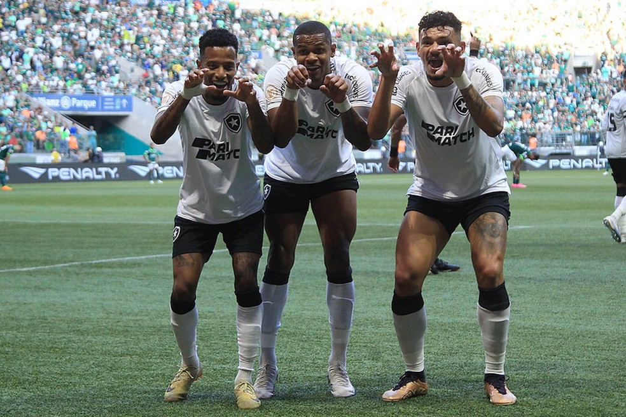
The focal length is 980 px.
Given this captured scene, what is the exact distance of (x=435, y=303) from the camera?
8.78 metres

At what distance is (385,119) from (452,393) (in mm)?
1552

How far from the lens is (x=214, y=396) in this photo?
5.45m

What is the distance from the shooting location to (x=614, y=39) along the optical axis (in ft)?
214

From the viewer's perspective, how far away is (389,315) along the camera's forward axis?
8.23 metres

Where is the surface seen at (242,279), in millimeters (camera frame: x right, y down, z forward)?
(-387, 391, 5375)

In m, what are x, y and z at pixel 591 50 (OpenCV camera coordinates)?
(17.60, -9.98, 61.59)

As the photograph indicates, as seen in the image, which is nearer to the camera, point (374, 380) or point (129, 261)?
point (374, 380)

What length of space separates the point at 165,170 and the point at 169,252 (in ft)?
96.0

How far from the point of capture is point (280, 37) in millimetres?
55156

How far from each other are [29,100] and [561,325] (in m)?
37.5

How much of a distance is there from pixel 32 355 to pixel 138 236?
951 cm

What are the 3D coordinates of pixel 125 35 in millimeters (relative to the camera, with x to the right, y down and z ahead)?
(-9279, -8554, 48344)

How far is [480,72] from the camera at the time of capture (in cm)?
537

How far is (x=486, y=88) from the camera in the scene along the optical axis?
5309mm

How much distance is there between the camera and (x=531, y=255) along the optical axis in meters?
12.5

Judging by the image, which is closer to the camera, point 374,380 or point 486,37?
point 374,380

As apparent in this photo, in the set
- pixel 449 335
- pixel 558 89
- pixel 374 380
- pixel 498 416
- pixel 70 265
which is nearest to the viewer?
pixel 498 416

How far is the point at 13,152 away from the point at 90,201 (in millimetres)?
15111

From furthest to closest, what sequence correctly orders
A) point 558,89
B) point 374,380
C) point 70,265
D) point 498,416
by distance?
point 558,89
point 70,265
point 374,380
point 498,416

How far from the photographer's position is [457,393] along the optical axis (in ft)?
17.5

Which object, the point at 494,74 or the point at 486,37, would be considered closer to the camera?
the point at 494,74

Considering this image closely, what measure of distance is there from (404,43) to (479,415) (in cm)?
5385
